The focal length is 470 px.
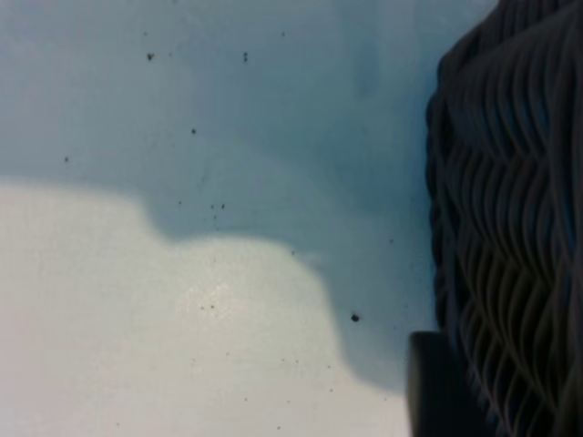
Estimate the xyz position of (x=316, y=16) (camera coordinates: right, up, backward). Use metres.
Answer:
(0.004, 0.044, -0.109)

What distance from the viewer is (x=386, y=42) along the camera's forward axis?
0.378 feet

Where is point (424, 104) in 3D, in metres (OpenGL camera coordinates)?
(0.032, 0.026, -0.122)

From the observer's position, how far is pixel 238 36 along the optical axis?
106 mm

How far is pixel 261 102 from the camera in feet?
0.36

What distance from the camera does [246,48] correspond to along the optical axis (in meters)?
0.11

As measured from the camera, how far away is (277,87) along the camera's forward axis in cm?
11.1

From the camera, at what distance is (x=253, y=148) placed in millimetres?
113

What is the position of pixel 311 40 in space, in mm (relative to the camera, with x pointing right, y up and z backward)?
(3, 38, -110)

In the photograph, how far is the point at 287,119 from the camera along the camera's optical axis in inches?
4.46

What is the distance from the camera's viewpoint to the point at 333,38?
112 millimetres

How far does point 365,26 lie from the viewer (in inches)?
4.45
